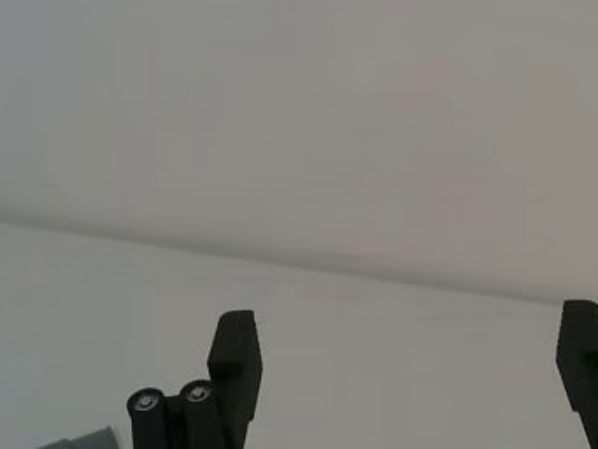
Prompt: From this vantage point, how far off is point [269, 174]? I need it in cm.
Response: 49.4cm.

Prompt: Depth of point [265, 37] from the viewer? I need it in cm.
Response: 44.6cm.

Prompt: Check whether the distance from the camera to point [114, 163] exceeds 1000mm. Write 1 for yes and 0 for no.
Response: 0

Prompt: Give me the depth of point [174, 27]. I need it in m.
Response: 0.465m.

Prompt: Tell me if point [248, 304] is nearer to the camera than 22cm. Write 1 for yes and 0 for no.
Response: 0

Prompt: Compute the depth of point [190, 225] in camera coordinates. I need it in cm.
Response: 53.6cm.

